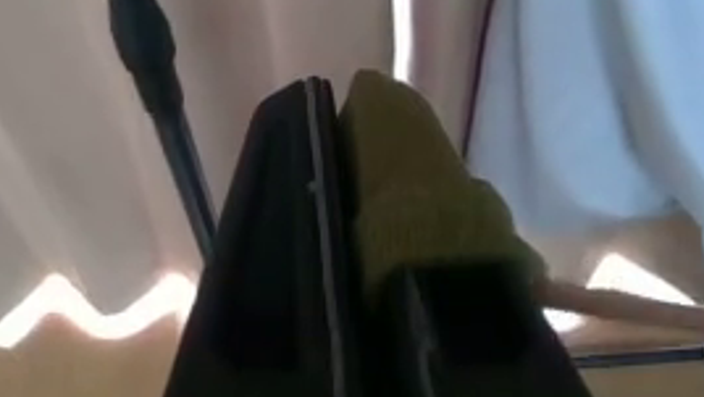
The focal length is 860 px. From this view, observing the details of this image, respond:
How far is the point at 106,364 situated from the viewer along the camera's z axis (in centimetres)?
133.8

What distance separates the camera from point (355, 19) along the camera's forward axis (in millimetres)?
801

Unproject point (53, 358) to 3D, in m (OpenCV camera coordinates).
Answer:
(-0.478, 0.253, 1.347)

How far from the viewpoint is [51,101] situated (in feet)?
2.888

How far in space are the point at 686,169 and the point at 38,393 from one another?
1031 millimetres

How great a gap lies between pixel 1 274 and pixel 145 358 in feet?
0.841

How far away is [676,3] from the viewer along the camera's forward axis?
62.3cm

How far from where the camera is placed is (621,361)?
1270 mm

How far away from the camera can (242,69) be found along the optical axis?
2.982 ft

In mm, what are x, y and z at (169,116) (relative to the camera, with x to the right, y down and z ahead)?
(-126, -56, 573)

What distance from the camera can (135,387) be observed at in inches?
51.67

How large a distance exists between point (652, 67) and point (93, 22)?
51.1cm

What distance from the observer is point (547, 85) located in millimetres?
768

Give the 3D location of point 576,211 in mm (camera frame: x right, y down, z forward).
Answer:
(216, 11, 883)

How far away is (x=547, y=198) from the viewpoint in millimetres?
900
